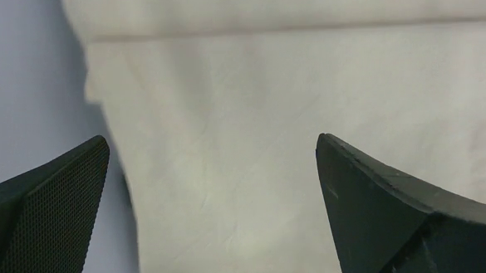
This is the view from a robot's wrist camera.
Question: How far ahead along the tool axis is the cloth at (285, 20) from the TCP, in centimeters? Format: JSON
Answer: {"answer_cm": 16}

